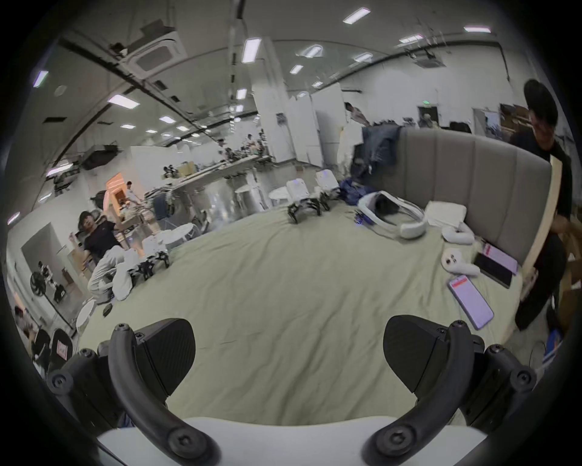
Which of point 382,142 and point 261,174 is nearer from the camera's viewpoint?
point 382,142

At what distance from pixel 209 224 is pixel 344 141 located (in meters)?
2.53

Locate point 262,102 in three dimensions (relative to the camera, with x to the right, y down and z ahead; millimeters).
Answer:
(-955, -4363, 4638)

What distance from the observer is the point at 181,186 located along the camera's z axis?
1906mm

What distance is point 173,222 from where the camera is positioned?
2.12 m

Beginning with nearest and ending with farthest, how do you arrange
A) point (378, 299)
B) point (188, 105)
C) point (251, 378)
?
point (251, 378) → point (378, 299) → point (188, 105)

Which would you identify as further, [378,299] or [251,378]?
[378,299]

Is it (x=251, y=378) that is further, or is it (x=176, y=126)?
(x=176, y=126)

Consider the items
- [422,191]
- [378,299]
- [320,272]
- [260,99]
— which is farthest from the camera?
[260,99]

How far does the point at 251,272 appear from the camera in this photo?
1.915ft

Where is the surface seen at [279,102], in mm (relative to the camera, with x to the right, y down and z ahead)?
(-410, -4405, 4710)

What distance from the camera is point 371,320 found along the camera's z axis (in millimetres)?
331

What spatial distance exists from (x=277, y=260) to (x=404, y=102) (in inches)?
289.17

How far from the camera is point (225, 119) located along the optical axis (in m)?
5.83

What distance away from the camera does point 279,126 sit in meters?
5.10

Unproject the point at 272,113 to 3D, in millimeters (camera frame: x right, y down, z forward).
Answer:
(-654, -4020, 4870)

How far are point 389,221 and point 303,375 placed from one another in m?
0.62

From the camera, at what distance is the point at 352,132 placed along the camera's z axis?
0.83m

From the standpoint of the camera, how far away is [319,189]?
894mm

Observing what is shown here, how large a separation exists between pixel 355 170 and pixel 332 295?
77.1 cm

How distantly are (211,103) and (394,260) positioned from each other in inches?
321.22

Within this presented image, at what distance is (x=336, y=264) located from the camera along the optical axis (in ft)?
1.69

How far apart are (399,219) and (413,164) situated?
253 mm
